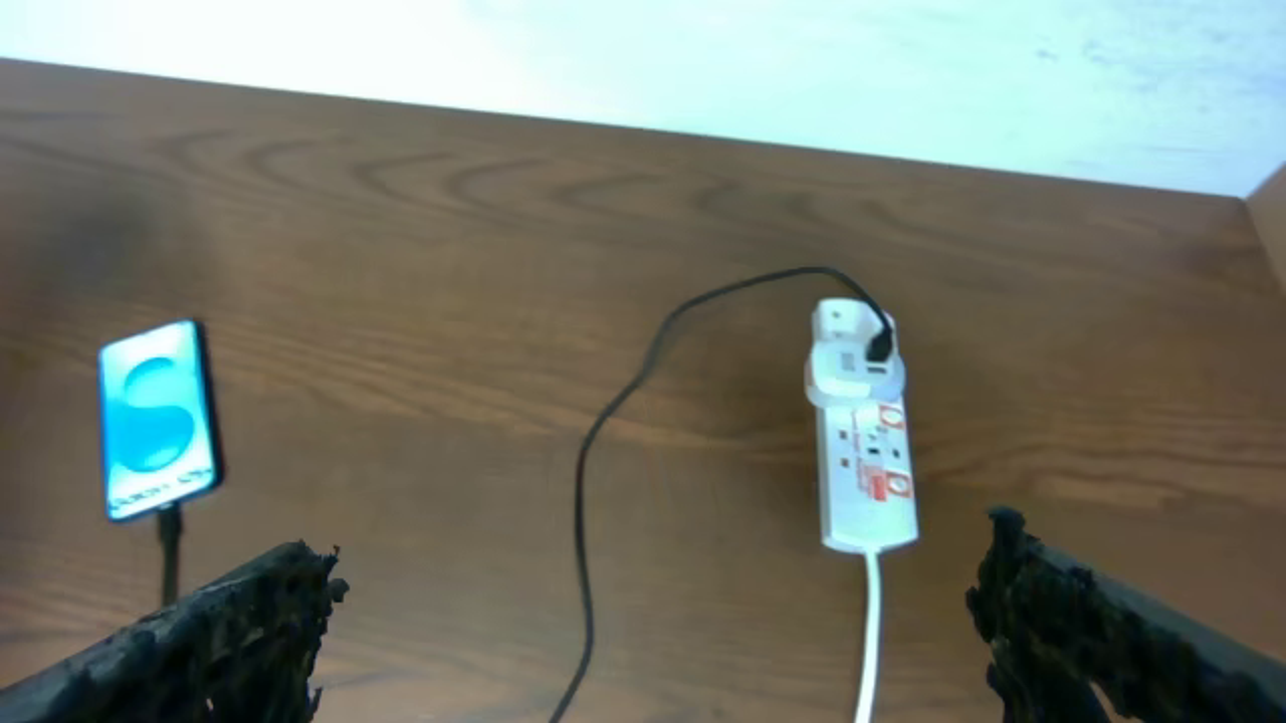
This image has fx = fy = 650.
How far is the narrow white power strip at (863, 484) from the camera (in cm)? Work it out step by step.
Real span ≈ 27.3 cm
Edges: (849, 300), (878, 660)
Span in the image = √((878 - 849)² + (660 - 300)²) = 361 px
Distance from the camera = focal length · real span / span in the image = 650 · 27.3 / 361 = 49.2 cm
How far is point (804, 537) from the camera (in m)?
0.48
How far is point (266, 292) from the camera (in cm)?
57.4
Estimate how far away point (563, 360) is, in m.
0.55
